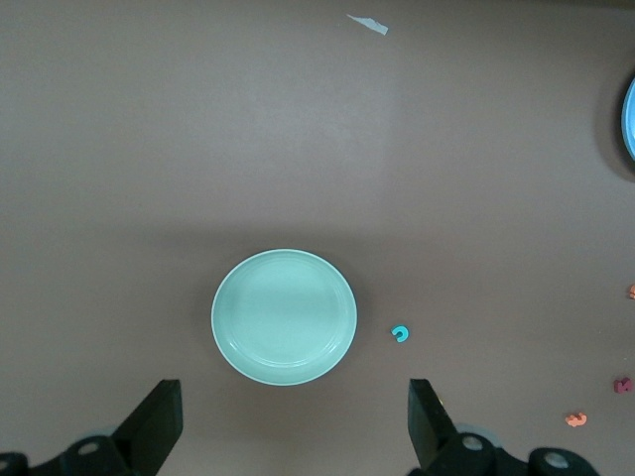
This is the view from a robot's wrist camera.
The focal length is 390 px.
**Based on this photo, what's the distance between the spot at [44, 455] and the spot at [126, 201] in cm?**
39.9 cm

**What's the range from the camera to the spot at [159, 351] in cm?**
54.6 cm

**Need depth of the spot at [163, 346] from the camera. [cm]**
54.5 cm

**Tell me: the spot at [519, 431] or the spot at [63, 15], which is nearer the camera?**
The spot at [63, 15]

**Looking at this photo, what's the depth of the spot at [126, 201] in cm?**
50.6 cm

**What is the direct line distance between the spot at [159, 351] and the spot at [519, 431] in cm?**
57.6 cm

**How much distance separates the camera from the spot at [44, 455] in cm?**
56.0 cm

